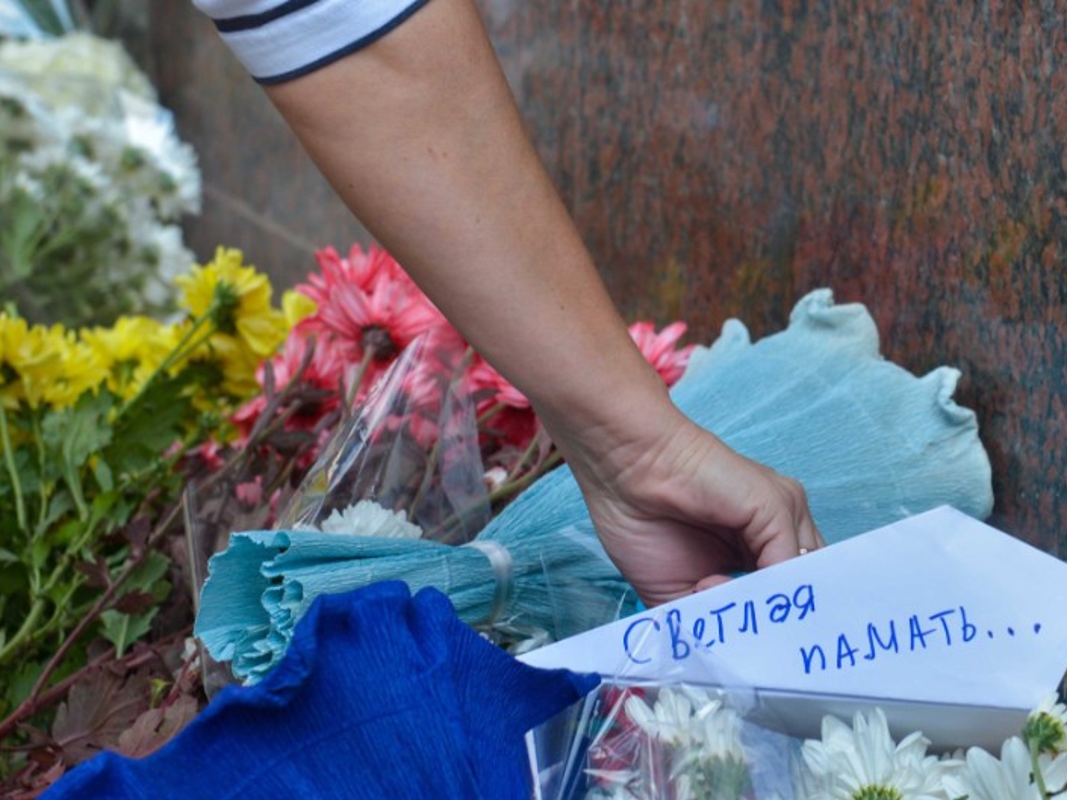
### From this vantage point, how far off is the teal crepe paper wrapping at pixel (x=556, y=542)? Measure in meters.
1.14

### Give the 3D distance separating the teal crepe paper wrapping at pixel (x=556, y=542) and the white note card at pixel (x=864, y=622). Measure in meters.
0.18

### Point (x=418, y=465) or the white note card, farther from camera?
point (x=418, y=465)

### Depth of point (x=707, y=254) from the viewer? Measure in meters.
1.56

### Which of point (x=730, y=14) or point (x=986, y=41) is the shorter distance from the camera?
point (x=986, y=41)

